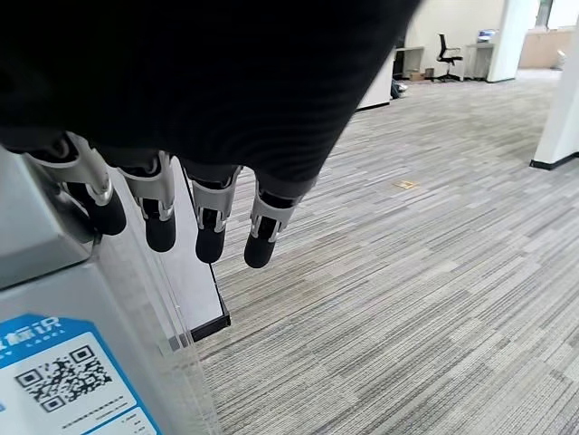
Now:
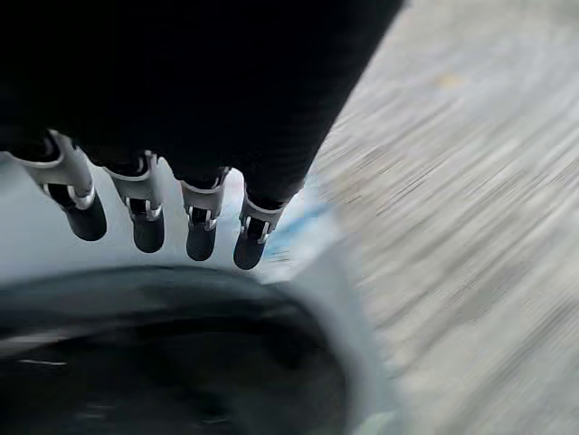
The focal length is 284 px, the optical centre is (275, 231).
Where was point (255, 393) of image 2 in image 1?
out of view
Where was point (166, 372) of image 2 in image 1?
out of view
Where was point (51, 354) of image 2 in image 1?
out of view
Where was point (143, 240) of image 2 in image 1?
on the gripper
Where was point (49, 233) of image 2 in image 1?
out of view
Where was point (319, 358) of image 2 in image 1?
out of view
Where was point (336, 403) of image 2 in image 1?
out of view
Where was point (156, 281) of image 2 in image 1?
out of view
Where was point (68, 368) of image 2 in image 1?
out of view
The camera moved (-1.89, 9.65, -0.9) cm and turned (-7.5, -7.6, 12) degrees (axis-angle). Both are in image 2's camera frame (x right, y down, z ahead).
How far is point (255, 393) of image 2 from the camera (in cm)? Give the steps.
Match in image 1: out of view, so can't triangulate
Depth by eye ~ 21.4 cm
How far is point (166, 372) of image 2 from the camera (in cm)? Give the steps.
Match in image 1: out of view, so can't triangulate
Depth by eye ~ 19.6 cm
